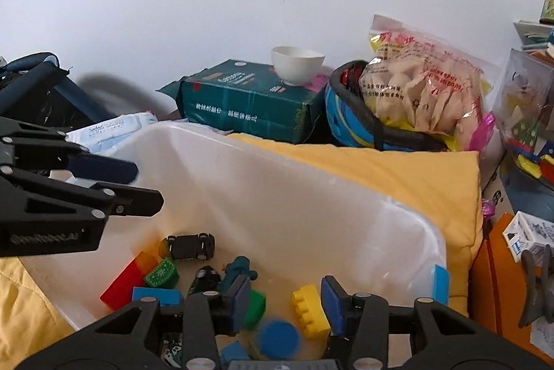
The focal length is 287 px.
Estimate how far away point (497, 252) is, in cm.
28.6
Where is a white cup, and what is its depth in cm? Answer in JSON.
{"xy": [298, 64], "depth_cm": 43.4}
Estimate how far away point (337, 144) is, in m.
0.473
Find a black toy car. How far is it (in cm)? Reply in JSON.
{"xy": [191, 245], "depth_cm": 27.8}
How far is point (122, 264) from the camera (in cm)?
23.8
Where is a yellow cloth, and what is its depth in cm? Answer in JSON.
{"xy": [385, 173], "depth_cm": 34.8}
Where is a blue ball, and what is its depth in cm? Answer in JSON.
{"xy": [279, 339], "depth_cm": 23.0}
